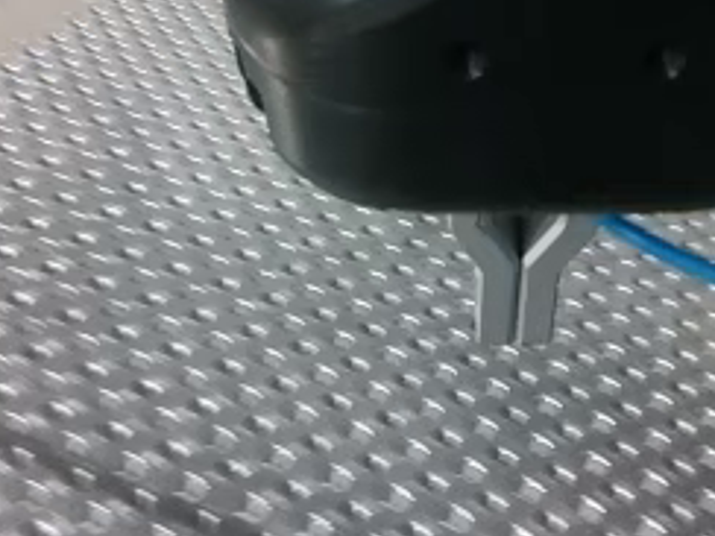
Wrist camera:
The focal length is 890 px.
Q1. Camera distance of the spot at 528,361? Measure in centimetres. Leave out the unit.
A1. 34.0

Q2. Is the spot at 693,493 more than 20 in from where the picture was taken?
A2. no

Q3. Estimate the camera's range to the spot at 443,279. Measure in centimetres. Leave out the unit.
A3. 37.3

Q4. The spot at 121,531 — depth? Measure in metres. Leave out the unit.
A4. 0.269

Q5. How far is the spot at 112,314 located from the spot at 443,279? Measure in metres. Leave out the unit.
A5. 0.131

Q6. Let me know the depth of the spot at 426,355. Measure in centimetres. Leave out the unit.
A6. 33.7

